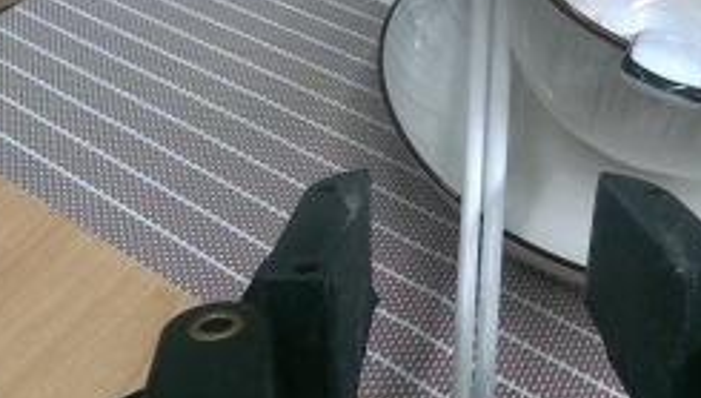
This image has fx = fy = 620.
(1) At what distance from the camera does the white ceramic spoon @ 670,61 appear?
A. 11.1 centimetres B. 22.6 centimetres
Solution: A.
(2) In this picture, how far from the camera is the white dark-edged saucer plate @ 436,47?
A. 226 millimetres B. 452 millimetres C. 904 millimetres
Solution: A.
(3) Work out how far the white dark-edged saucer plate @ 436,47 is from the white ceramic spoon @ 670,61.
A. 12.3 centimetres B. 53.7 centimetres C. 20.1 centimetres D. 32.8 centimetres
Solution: A.
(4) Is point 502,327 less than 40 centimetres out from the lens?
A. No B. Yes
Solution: B.
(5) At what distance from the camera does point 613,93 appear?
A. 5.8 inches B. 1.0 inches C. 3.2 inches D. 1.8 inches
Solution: A.
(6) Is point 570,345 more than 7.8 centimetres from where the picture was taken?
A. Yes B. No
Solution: A.
